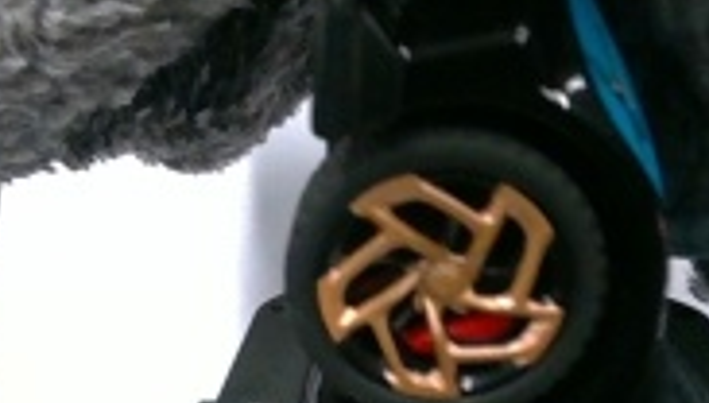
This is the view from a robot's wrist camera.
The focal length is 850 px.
- Which is nearer in depth, pixel (203, 342) or pixel (265, 339)?
- Pixel (265, 339).
- Check whether the distance from the camera to pixel (474, 199) exceeds 2 inches. True or false?
- True.
- State how much farther from the camera pixel (118, 319) is than pixel (48, 36). A rough figure will do.
- About 5 inches.
- What is the depth value of pixel (435, 226)? A rough figure will do.
- About 3 inches.
- distance pixel (265, 339) and pixel (435, 226)
A rough figure will do.
- About 1 inch.
- Is the separation between pixel (571, 29) and the camera under 5 inches? True or false?
- True.
